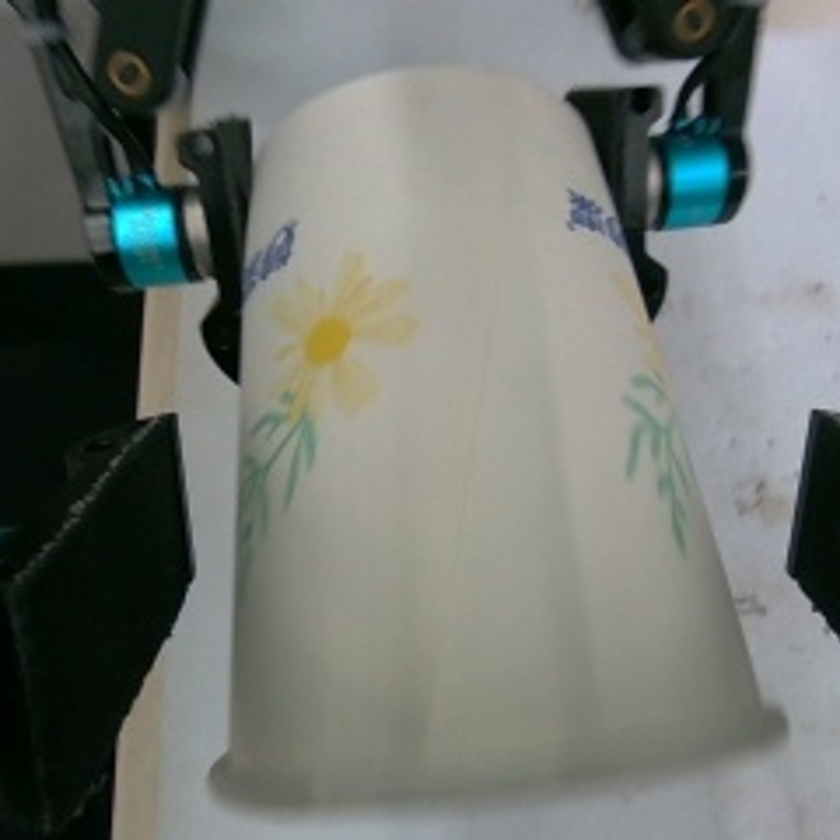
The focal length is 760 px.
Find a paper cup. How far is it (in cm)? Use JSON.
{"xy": [488, 642], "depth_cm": 7.3}
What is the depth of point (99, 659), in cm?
7.4
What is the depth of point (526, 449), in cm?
8.1
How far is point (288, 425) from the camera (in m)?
0.091
